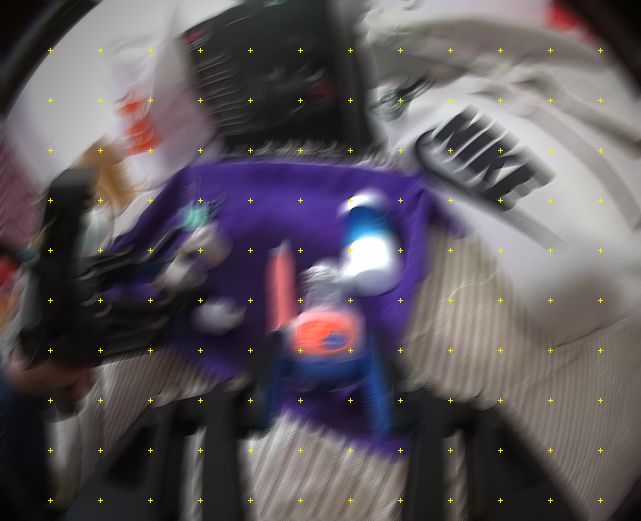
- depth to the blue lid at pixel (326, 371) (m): 0.10
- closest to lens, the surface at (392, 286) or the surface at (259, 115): surface at (392, 286)
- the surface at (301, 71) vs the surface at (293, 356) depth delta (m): 0.09
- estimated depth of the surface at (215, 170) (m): 0.28
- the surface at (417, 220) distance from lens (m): 0.17
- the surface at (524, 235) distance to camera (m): 0.12
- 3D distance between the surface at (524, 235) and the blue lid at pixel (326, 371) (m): 0.14
